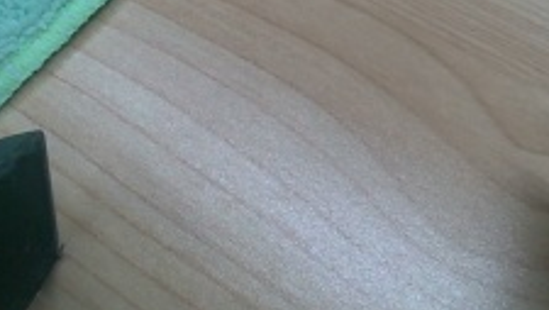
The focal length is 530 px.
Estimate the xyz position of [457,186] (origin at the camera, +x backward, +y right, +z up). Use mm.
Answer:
(-103, 35, -6)

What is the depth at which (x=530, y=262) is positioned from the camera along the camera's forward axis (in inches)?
3.86

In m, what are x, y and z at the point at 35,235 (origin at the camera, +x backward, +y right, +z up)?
(-0.077, -0.035, -0.012)

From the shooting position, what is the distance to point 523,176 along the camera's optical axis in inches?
4.09

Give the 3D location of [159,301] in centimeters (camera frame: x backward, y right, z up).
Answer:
(-9.5, -2.0, -2.6)

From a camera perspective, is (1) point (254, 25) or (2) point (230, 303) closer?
(2) point (230, 303)

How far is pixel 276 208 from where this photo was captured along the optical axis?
10.1 centimetres

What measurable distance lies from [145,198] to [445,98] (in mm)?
64

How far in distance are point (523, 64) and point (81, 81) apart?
94 mm

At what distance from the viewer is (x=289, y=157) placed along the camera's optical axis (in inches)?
4.13

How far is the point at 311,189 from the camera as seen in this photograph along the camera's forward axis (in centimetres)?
10.2

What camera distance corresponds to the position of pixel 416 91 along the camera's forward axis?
0.110 meters

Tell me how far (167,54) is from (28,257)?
54mm

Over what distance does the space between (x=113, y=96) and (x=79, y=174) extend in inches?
0.70

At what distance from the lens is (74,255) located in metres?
0.098

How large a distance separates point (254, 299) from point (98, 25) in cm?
6.8

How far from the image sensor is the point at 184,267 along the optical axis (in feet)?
0.318

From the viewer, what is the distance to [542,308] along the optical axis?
0.312ft

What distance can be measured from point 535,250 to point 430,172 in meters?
0.023
